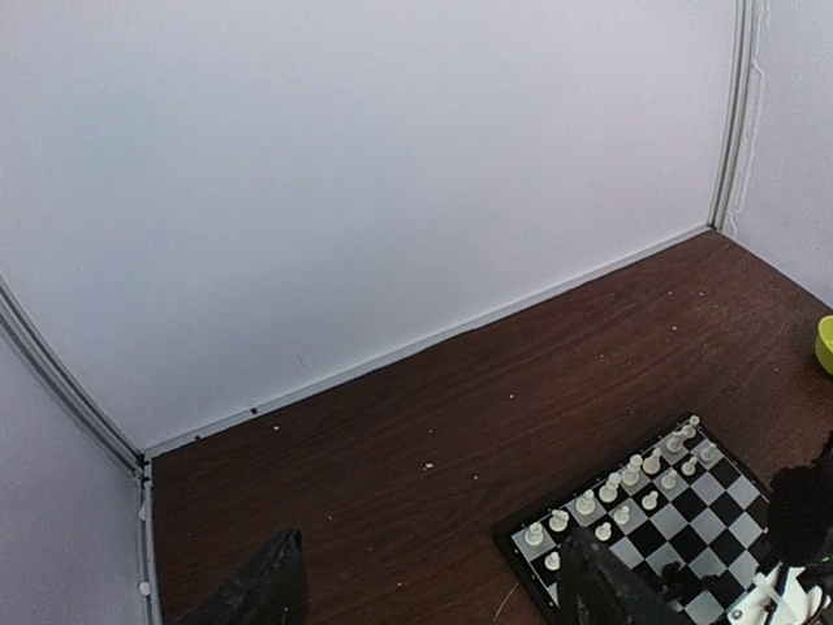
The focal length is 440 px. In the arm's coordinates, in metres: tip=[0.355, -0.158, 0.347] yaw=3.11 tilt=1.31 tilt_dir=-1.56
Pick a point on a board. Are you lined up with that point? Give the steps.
Board: at (707, 524)
Where the gripper would land if lowered straight down: below the picture
Offset right in the picture ≈ 0.241 m
Offset up in the picture ≈ 0.111 m
Picture right, in the arm's axes = (cos(yaw), sin(yaw)) = (cos(3.11), sin(3.11)) = (-1.000, 0.032)
Picture up, in the arm's axes = (-sin(yaw), cos(yaw)) = (-0.032, -1.000)
Move = offset right × picture right + offset up × picture up = 0.241 × (-1.000, 0.032) + 0.111 × (-0.032, -1.000) = (-0.245, -0.103) m
New position = tip + move = (0.355, -0.158) + (-0.245, -0.103) = (0.110, -0.261) m
Distance to move = √((-0.245)² + (-0.103)²) = 0.266 m
Lined up (within 0.02 m)? 0.266 ≥ 0.02, so no
